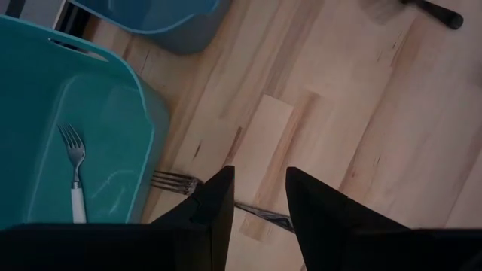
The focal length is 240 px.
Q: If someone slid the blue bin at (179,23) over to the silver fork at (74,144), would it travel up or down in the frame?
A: down
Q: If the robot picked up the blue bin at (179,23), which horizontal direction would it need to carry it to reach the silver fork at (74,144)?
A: left
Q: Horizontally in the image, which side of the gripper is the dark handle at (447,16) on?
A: right
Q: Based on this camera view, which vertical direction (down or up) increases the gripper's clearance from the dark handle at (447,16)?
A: down
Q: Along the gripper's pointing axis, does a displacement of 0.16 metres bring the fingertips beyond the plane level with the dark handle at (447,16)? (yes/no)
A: no
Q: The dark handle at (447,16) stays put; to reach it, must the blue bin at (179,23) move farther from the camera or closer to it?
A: farther
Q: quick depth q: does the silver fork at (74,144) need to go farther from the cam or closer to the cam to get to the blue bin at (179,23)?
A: closer
